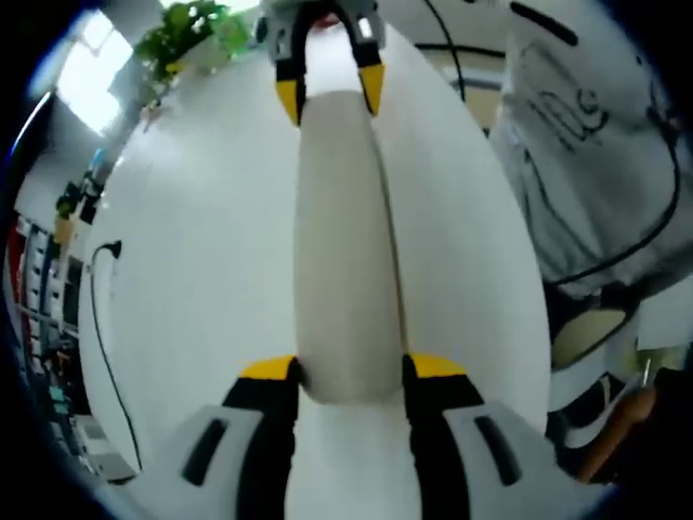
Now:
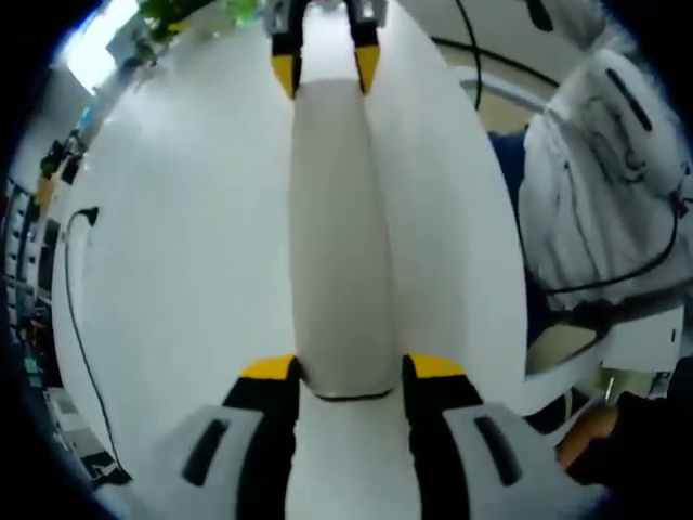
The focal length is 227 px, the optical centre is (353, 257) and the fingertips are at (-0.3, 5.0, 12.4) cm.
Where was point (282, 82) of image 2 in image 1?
[286, 108]
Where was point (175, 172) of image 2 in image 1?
[189, 201]
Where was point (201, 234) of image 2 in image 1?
[217, 255]
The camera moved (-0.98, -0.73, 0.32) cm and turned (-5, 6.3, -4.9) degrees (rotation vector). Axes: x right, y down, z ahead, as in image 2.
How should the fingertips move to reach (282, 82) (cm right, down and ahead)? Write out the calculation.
In image 1: (286, 108)
Lens distortion: too large to triangulate
Depth ≈ 14.2 cm
Right of the camera ≈ -6.0 cm
Down from the camera ≈ -14.8 cm
From the fingertips = (right, down, depth) − fingertips = (-6.0, -14.8, 14.2) − (-0.3, 5.0, 12.4) = (-5.7, -19.8, 1.8) cm
Between the fingers? no
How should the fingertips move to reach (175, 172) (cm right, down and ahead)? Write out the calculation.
In image 1: (189, 201)
Lens distortion: too large to triangulate
Depth ≈ 18.3 cm
Right of the camera ≈ -19.9 cm
Down from the camera ≈ -9.6 cm
From the fingertips = (right, down, depth) − fingertips = (-19.9, -9.6, 18.3) − (-0.3, 5.0, 12.4) = (-19.6, -14.6, 5.9) cm
Between the fingers? no
